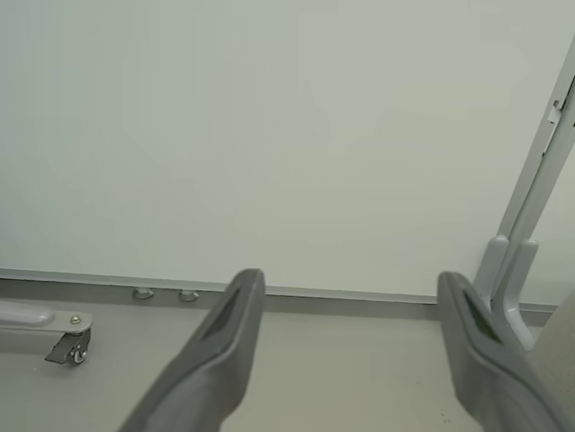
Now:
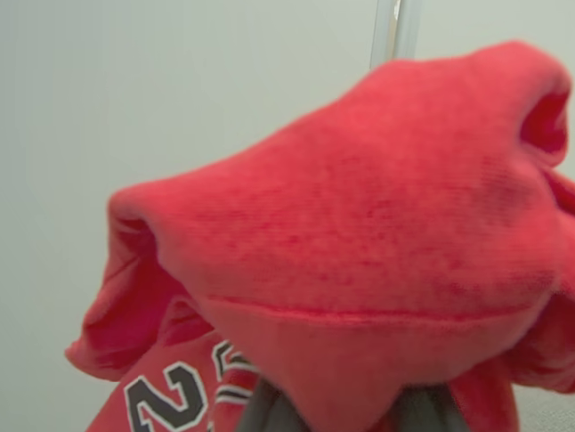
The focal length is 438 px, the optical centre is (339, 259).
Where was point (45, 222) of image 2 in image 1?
[262, 52]
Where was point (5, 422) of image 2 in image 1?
[207, 235]
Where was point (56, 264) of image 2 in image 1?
[266, 97]
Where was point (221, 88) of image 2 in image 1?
out of view
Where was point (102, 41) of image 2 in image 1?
out of view
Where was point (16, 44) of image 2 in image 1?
out of view
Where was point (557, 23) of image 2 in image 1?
out of view
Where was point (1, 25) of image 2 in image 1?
out of view
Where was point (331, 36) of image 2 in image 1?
out of view
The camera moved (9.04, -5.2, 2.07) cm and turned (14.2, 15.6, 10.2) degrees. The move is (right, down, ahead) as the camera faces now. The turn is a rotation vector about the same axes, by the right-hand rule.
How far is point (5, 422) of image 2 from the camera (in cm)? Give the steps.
Match in image 1: (207, 235)
Lens distortion: too large to triangulate
Depth ≈ 64.0 cm
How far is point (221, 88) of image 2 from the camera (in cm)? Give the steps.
Match in image 1: out of view, so can't triangulate
Depth ≈ 65.3 cm
